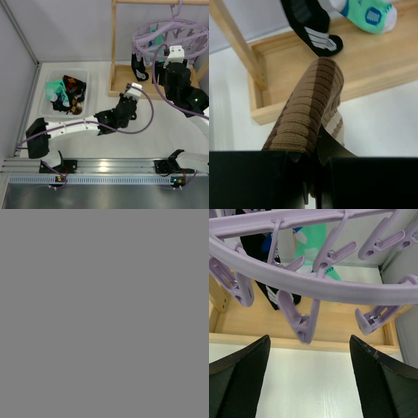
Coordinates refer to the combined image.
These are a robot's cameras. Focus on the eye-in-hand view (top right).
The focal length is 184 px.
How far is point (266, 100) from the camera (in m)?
0.464
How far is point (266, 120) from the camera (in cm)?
42.2
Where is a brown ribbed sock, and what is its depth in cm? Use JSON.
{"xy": [307, 110], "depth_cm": 9.3}
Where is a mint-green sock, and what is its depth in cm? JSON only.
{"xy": [363, 9], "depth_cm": 48.8}
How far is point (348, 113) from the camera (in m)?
0.419
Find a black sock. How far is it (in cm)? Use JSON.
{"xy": [304, 16], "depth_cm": 37.6}
